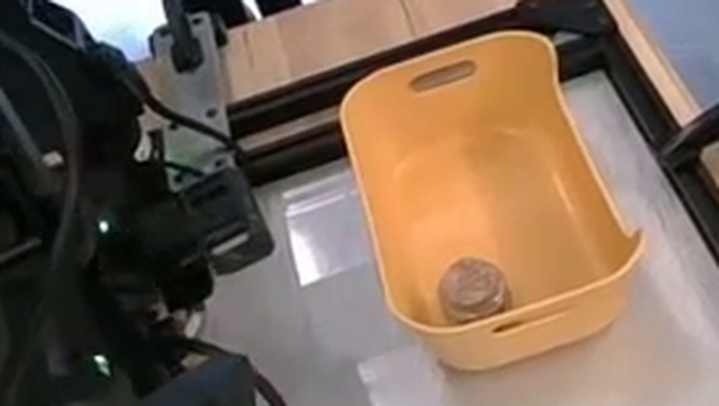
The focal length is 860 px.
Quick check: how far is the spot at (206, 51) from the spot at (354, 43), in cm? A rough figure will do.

The estimated distance from the spot at (354, 43) to the spot at (206, 51) is 12 centimeters.

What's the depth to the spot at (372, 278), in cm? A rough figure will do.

The spot at (372, 278) lies at roughly 57 centimeters from the camera.

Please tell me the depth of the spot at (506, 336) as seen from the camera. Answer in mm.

From the lens, the spot at (506, 336) is about 461 millimeters away.

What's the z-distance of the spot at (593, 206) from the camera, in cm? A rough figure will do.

In this image, the depth of the spot at (593, 206) is roughly 52 centimeters.

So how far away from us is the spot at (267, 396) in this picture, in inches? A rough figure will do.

The spot at (267, 396) is at a depth of 21 inches.

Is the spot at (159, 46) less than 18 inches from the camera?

no

